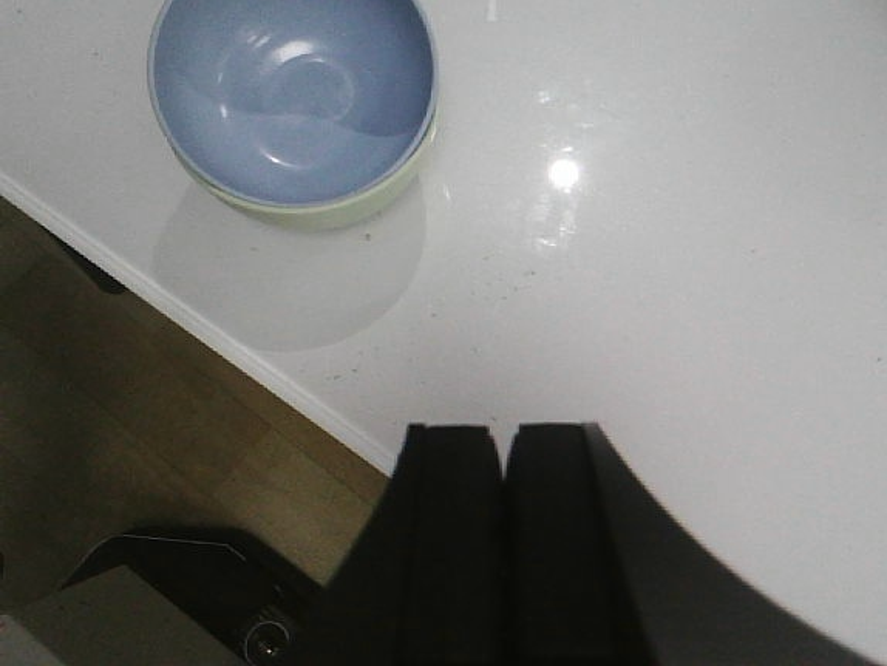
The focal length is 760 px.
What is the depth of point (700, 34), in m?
0.476
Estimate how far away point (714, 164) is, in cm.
43.5
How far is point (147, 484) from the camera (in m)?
1.044
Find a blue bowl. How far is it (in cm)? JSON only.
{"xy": [294, 64], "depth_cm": 42.2}
